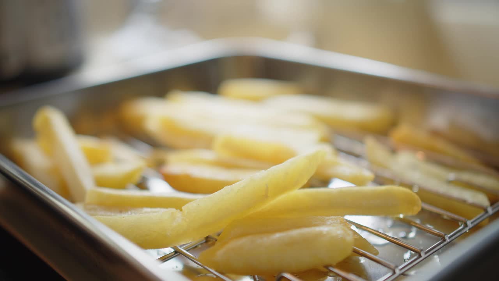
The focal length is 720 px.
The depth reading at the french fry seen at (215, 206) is 0.219 m.
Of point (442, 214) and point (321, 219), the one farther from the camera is point (442, 214).
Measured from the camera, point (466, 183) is 0.287 m away.
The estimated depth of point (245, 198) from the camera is 0.219 m.
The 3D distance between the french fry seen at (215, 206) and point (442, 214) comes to 0.096 m.
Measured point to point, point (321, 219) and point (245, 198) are 0.026 m apart.
